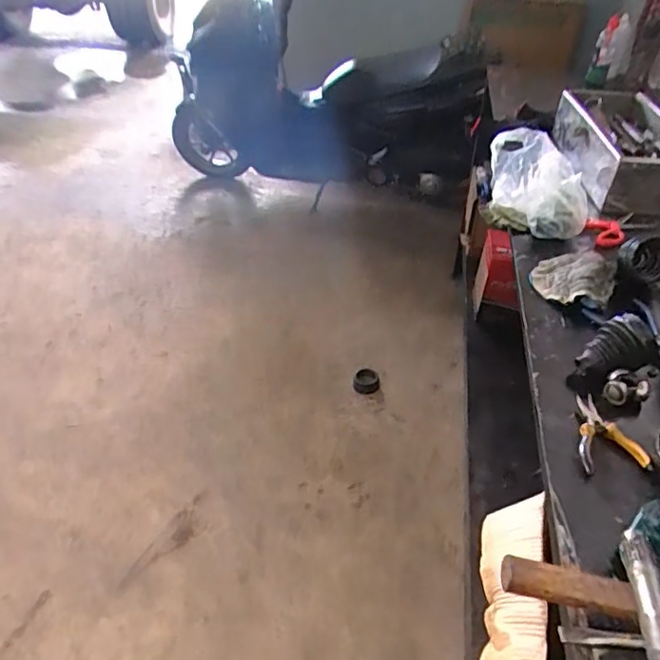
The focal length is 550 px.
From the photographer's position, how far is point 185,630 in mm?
1394

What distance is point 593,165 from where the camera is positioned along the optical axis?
151.7cm

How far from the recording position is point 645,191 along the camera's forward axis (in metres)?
1.38

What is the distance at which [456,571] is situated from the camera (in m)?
1.50

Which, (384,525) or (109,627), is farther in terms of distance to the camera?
(384,525)

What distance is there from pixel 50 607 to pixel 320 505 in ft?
2.49

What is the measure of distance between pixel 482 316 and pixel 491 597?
4.283 feet

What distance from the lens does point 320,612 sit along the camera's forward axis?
1.39 meters

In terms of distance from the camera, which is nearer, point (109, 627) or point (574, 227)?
point (574, 227)

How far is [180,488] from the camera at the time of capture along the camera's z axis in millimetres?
1735

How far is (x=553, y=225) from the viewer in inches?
46.64

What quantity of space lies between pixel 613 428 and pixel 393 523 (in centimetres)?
107.4

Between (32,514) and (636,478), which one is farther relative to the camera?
(32,514)

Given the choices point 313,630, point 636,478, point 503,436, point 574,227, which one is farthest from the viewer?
point 503,436

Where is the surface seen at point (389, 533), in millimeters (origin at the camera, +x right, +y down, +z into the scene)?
(175, 598, 1633)

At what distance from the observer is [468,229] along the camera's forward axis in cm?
263.5

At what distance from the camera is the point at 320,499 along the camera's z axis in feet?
5.64

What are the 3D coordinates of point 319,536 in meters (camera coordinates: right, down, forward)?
(-0.032, 0.607, 1.627)

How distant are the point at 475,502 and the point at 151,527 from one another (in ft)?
2.94

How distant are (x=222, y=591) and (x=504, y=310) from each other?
1302mm

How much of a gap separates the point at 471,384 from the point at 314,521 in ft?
2.31

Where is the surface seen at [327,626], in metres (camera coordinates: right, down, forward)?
(-0.006, 0.733, 1.372)

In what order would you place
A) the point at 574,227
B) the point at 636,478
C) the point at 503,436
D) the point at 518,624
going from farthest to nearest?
the point at 503,436 > the point at 574,227 > the point at 518,624 > the point at 636,478
